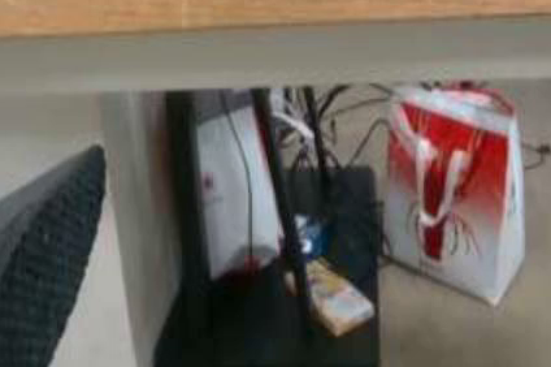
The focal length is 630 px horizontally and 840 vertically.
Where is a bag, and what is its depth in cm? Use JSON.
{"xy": [456, 162], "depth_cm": 136.3}
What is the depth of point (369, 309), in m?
1.251
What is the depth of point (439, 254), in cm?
145.2
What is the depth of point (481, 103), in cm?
134.2
